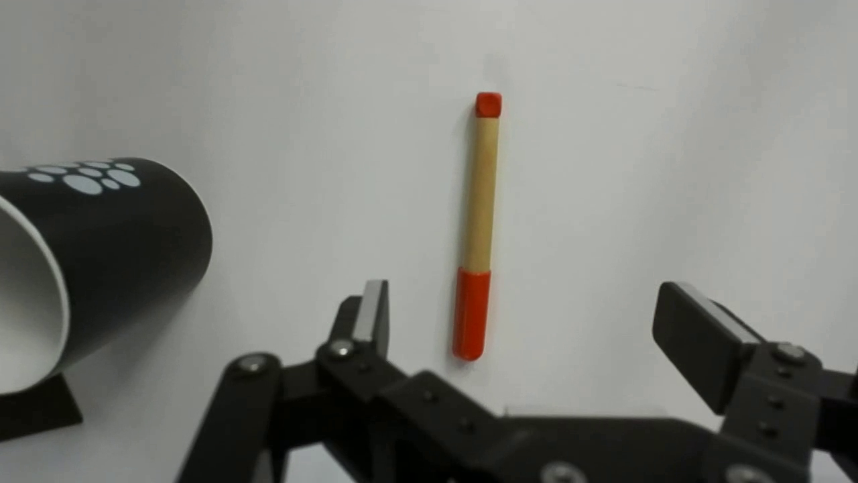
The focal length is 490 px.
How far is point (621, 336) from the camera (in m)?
0.267
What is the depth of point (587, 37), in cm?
23.6
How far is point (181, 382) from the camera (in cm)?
30.1
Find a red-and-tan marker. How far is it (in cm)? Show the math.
Position in the image: (482, 215)
Endpoints: (466, 360), (491, 92)
Size in the image = sqrt((491 - 466)**2 + (360 - 92)**2) = 269 px
Real size ~ 13.8 cm
Distance = focal length * real size / size in the image = 490 * 13.8 / 269 = 25.1 cm
